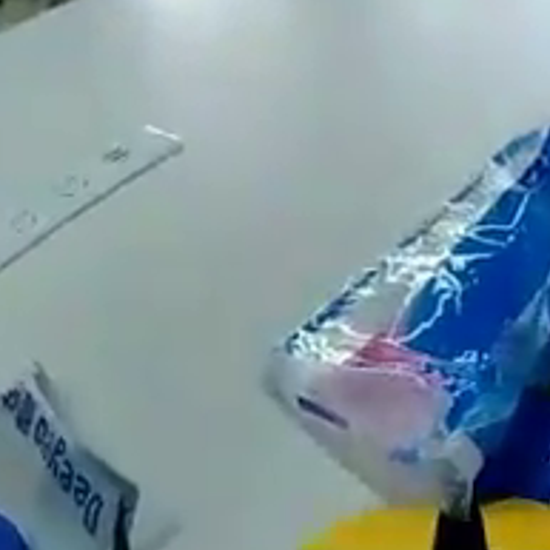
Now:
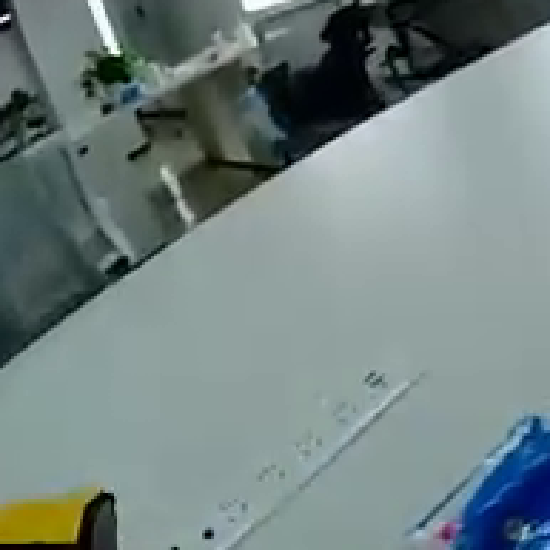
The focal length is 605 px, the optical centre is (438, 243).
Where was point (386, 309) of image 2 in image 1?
[155, 93]
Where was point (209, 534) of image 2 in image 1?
out of view
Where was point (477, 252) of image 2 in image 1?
[273, 49]
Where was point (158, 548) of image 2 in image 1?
out of view
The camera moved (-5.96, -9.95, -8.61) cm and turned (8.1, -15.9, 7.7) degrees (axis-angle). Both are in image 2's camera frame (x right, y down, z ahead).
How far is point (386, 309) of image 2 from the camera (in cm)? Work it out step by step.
Same point in image 1: (155, 93)
Lens distortion: too large to triangulate
Depth by eye ≈ 61.1 cm
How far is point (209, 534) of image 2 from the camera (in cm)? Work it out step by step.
Same point in image 1: out of view, so can't triangulate
Depth by eye ≈ 41.0 cm
